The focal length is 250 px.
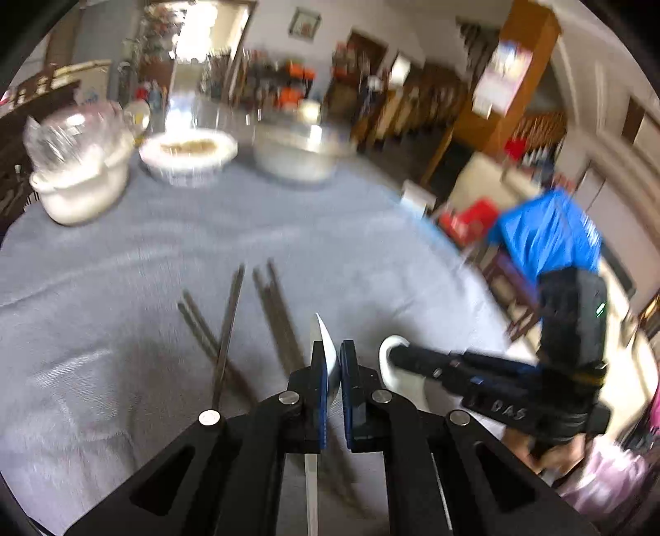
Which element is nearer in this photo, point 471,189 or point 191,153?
point 191,153

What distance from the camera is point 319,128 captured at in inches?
15.52

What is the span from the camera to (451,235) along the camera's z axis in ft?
4.973

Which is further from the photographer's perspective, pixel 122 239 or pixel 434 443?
pixel 122 239

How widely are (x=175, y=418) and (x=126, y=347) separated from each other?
0.079 metres

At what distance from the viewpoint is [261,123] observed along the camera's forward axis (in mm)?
365

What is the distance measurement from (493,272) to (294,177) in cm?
106.7

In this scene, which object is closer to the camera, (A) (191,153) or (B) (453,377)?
(B) (453,377)

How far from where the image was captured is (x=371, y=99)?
2.430 m

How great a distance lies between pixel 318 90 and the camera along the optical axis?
12.135ft

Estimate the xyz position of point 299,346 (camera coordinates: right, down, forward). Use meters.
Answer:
(-0.028, 0.060, 0.234)

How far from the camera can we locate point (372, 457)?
179mm

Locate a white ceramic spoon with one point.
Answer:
(325,342)

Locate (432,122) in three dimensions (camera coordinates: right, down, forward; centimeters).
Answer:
(148.5, -232.3, 290.8)

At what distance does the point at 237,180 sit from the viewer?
0.398 meters

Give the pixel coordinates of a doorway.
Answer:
(206, 32)

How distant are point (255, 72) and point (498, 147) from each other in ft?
11.216

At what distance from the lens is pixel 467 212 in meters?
1.566

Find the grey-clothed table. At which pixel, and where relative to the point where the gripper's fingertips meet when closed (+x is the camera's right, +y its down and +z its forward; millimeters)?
[123,371], offset (-173, 40, 20)

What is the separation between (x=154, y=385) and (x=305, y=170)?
0.403m
